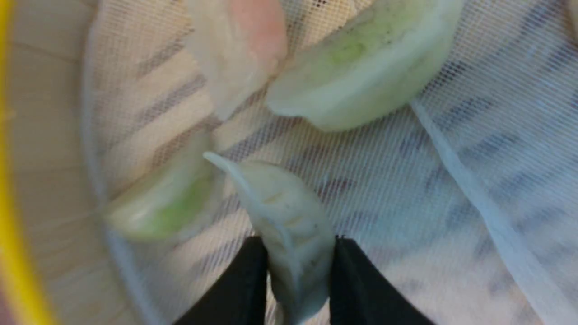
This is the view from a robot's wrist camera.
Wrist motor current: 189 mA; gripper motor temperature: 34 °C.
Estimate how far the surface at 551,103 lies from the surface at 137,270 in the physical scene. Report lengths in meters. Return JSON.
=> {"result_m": 0.13}
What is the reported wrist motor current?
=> The reported wrist motor current is 189 mA.
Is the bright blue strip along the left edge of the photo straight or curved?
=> The strip is yellow, not blue.
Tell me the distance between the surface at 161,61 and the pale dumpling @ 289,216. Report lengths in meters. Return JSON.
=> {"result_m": 0.06}
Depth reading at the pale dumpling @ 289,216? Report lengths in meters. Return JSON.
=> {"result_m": 0.10}
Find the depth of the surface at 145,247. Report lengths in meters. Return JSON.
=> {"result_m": 0.13}
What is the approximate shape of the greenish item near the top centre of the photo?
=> A crescent or half-moon.
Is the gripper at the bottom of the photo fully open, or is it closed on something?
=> Closed on an object.
